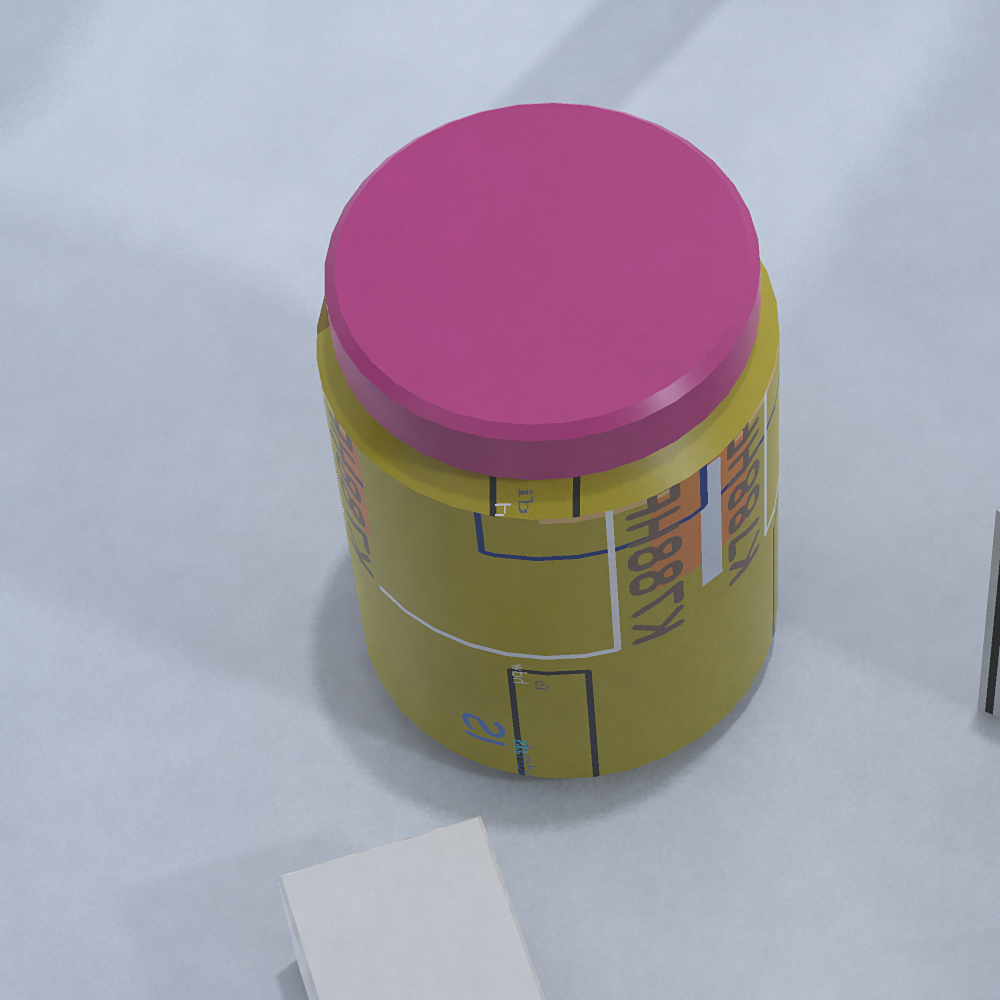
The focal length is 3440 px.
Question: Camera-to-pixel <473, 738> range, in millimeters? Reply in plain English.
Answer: 651 millimeters from the camera.

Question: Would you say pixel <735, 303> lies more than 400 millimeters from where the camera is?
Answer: Yep.

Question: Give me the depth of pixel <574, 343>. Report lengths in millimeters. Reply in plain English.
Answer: It's roughly 581 millimeters from the lens.

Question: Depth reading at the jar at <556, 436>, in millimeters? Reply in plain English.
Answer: About 572 millimeters.

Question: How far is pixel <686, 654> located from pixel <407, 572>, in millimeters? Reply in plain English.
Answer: I'd say 56 millimeters.

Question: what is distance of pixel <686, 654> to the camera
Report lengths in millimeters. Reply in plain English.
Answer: Somewhere near 632 millimeters.

